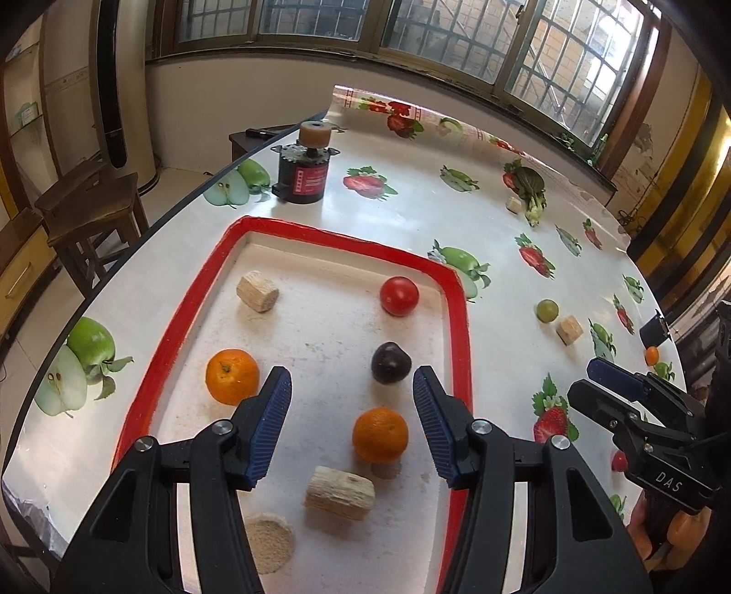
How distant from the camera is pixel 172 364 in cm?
15.7

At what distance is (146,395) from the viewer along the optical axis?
130 mm

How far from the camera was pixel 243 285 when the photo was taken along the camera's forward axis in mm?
196

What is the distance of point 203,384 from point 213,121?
5.580 ft

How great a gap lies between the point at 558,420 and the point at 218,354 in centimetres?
29.7

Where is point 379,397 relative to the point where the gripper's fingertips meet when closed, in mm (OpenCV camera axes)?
(20, 33, 57)

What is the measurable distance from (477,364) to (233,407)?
0.20 m

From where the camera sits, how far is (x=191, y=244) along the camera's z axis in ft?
0.74

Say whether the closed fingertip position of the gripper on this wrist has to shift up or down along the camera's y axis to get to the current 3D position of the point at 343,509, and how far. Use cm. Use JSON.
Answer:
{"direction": "down", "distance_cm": 7.7}

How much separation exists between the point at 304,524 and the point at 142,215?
1151 mm

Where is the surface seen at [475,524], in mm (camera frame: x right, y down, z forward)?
(27, 48, 41)

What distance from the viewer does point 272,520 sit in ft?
0.35

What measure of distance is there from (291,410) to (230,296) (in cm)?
10.3

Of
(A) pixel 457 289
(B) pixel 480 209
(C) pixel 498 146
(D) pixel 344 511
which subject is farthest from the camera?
(C) pixel 498 146

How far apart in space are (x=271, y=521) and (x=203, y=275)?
0.17 m

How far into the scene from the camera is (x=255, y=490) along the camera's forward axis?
0.13 m

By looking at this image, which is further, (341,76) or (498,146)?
(341,76)

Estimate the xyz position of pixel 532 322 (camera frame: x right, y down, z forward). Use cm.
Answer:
(20.2, 2.5, 26.6)

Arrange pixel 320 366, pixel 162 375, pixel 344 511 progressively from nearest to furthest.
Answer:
pixel 344 511 → pixel 162 375 → pixel 320 366

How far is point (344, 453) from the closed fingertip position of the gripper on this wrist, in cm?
6.9

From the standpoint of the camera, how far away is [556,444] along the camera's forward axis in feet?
0.20

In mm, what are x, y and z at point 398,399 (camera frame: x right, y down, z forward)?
(34, 71, 189)

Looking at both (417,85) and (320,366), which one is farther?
(417,85)

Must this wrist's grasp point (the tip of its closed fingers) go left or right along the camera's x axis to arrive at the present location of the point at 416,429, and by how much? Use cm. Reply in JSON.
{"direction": "right", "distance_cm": 4.6}

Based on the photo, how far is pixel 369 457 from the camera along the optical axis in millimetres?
144

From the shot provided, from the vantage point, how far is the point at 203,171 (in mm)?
1556

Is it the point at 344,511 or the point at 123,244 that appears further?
the point at 123,244
